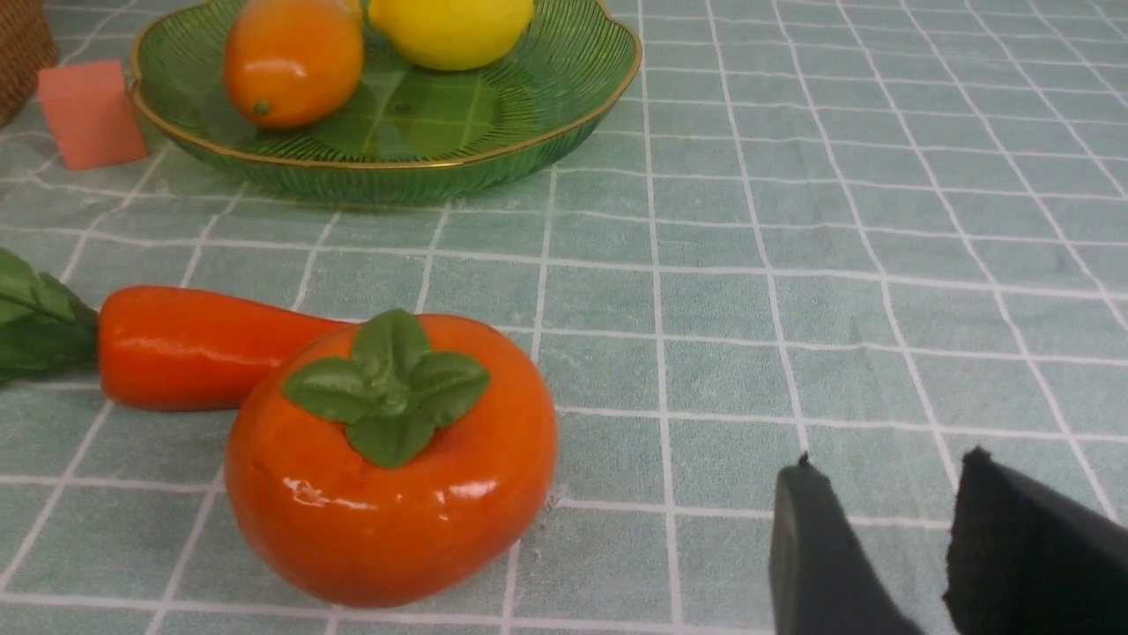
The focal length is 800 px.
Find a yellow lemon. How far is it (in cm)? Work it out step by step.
Location: (452, 33)
Edge pixels: (385, 35), (521, 35)
Span in pixels = 521 - 385 = 136 px
Physical span ~ 7.5 cm
Distance = focal length * physical span / span in pixels = 800 * 7.5 / 136 = 44.1 cm
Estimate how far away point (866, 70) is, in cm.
49.4
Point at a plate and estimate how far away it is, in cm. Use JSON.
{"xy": [436, 135], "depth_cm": 41.6}
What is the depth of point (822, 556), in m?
0.09
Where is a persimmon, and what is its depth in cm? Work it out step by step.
Location: (389, 459)
Edge pixels: (235, 517), (552, 400)
Span in pixels = sqrt((552 - 235)**2 + (517 - 400)**2) = 338 px
Physical span ~ 8.8 cm
Distance = focal length * physical span / span in pixels = 800 * 8.8 / 338 = 20.8 cm
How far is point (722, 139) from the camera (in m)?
0.43
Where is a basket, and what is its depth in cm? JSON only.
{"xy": [29, 49], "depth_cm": 43.1}
